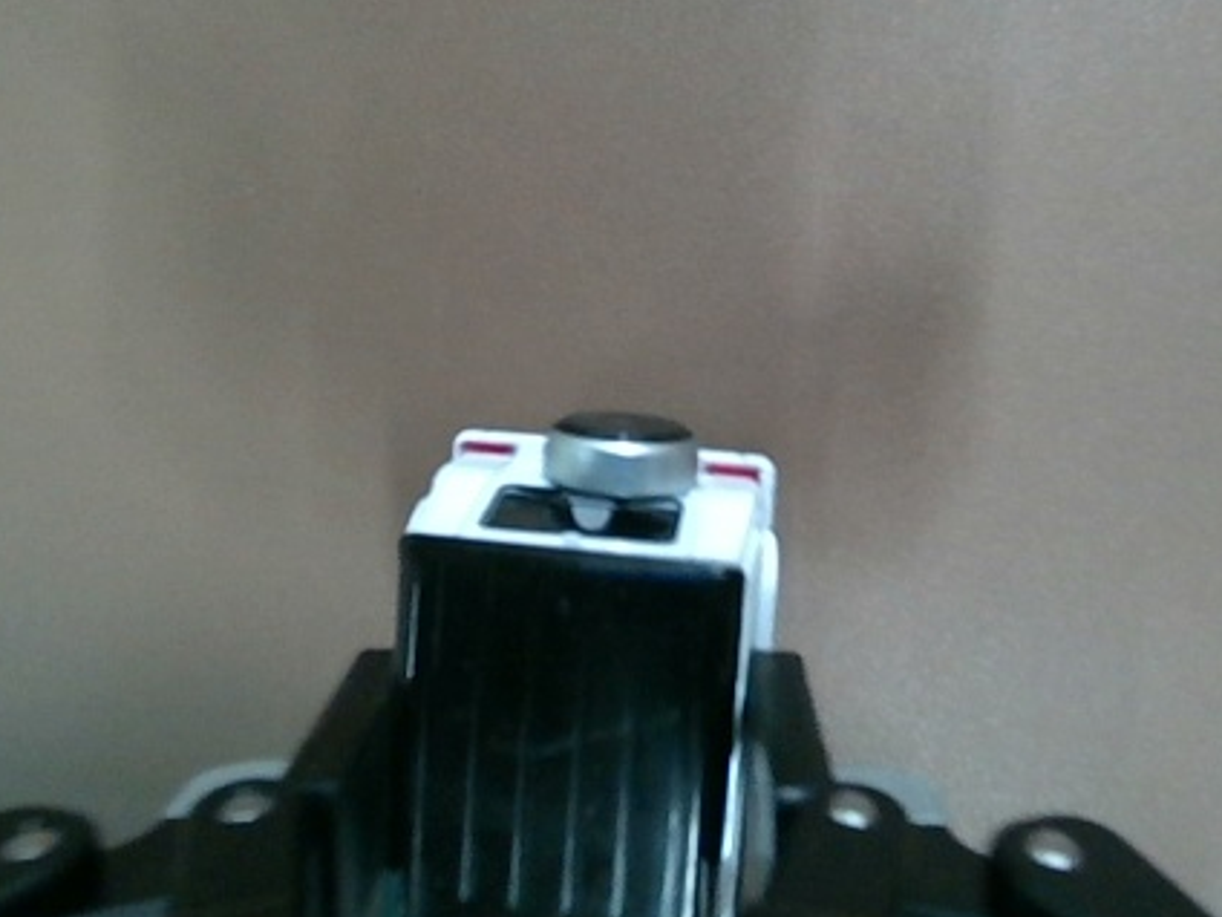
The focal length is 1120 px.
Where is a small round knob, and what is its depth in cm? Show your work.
Location: (603, 454)
Endpoints: (546, 455), (696, 455)
Apparent span = 696 - 546 = 150 px
Actual span ~ 1.9 cm
Distance from the camera = focal length * actual span / apparent span = 1120 * 1.9 / 150 = 14.2 cm
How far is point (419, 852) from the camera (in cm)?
13.4
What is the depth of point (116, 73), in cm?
15.9
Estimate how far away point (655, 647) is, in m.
0.131
